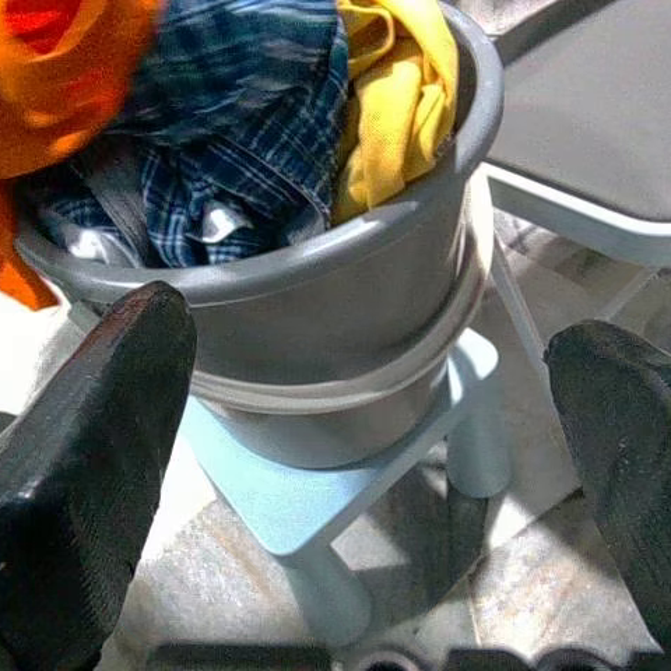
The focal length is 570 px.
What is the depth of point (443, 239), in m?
0.323
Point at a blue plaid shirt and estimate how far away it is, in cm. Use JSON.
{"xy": [241, 126], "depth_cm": 26.0}
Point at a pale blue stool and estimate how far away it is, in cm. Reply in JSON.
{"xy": [326, 488], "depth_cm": 53.1}
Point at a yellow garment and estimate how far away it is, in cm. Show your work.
Position in the image: (389, 83)
Opposite edges: (347, 110), (454, 113)
Span in pixels = √((454 − 347)² + (113 − 110)²) = 107 px
Real span ≈ 5.1 cm
Depth = focal length × real span / span in pixels = 570 × 5.1 / 107 = 27.2 cm
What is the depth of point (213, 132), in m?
0.261
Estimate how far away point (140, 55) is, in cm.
23.7
